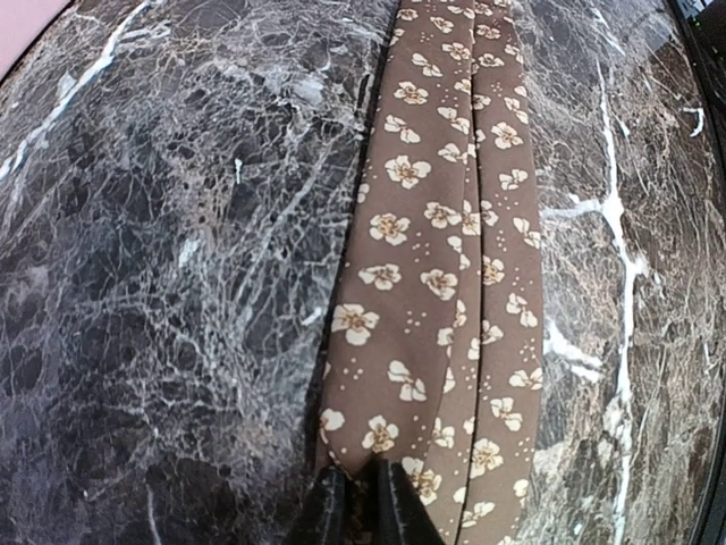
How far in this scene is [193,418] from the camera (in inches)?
3.73

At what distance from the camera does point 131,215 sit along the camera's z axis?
0.103 metres

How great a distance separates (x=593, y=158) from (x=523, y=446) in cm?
12.4

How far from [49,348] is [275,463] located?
0.075 metres

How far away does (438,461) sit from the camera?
0.332 feet

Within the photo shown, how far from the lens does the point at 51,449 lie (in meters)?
0.083

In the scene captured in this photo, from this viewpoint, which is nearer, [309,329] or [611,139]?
[309,329]

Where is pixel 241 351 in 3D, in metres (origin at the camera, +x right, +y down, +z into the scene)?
(-0.031, 0.021, 0.101)

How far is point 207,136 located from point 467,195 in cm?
8.7

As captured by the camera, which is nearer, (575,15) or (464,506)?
(464,506)

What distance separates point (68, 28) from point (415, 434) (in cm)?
20.5

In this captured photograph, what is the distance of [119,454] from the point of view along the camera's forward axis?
88 mm

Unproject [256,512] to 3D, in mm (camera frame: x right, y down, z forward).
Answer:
(-27, 66, 92)

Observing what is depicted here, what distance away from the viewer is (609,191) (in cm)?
14.2

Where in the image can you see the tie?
(431,227)

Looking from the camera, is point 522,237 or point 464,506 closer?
point 464,506

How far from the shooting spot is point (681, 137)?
170mm

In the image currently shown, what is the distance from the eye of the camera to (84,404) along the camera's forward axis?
8.9 centimetres
